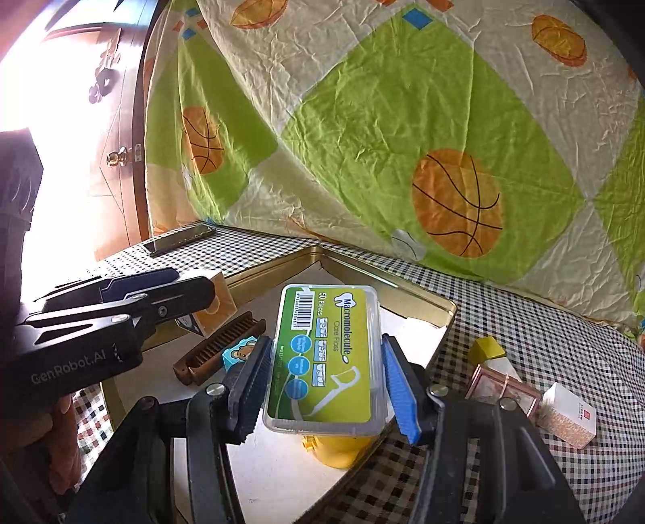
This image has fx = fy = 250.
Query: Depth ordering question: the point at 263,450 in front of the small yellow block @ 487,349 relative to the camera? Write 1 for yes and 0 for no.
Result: 1
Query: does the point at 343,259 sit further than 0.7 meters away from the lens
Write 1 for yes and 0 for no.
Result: 0
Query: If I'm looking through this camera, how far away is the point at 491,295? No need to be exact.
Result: 0.34 meters
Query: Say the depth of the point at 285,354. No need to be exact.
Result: 0.11 meters
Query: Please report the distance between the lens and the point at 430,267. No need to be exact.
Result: 0.40 meters
